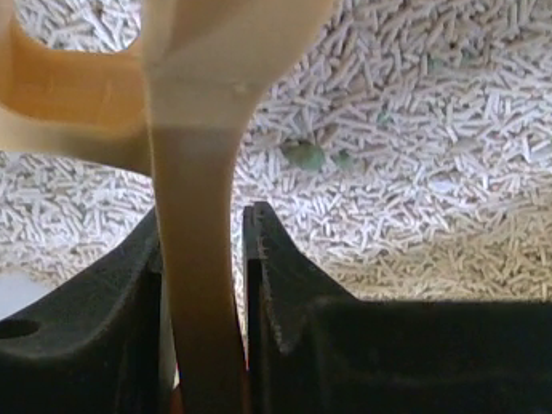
the point at (x=124, y=229) / the litter at (x=487, y=43) distance (cm)	11.0
the point at (x=504, y=395) / the point at (x=191, y=125) distance (cm)	5.7
the point at (x=127, y=338) / the point at (x=5, y=264) distance (cm)	13.6
the point at (x=447, y=144) / the point at (x=237, y=347) distance (cm)	9.4
the litter at (x=487, y=43)/the point at (x=504, y=395) closer to camera	point at (x=504, y=395)
the point at (x=127, y=338) camera distance (cm)	7.4
the point at (x=5, y=264) distance to camera (cm)	19.2
farther item, the point at (x=191, y=125) vs the point at (x=124, y=229)	point at (x=124, y=229)
